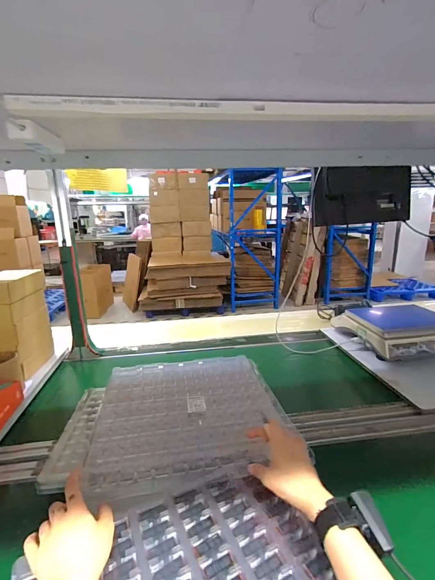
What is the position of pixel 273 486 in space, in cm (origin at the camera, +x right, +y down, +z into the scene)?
(8.1, 28.4, 44.0)

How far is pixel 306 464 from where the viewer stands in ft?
1.538

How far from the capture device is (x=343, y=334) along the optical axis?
1.168m

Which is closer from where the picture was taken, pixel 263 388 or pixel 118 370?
pixel 263 388

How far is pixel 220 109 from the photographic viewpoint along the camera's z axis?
515 millimetres

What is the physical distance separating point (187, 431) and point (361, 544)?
34.2cm

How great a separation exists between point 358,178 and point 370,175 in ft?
0.145

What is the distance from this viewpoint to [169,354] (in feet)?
3.845

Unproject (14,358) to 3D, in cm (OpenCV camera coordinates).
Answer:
(-55.5, 18.8, 83.3)

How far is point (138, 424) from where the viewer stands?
0.636 meters

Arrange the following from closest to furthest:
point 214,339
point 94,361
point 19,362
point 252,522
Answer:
1. point 252,522
2. point 19,362
3. point 94,361
4. point 214,339

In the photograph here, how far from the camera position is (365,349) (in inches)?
40.90

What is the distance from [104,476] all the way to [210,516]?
187mm

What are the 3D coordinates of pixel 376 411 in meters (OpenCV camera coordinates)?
(0.392, 0.299, 0.751)

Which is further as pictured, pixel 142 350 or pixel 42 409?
pixel 142 350

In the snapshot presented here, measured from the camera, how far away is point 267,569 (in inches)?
15.16

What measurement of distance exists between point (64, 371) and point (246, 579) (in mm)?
870

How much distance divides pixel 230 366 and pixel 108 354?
0.496 metres

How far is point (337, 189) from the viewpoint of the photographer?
111.2 centimetres

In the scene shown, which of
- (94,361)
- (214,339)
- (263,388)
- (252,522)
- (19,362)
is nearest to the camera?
(252,522)

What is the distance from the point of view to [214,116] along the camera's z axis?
52.4cm

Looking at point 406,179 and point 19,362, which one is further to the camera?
point 406,179

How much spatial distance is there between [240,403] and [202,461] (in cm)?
19.4
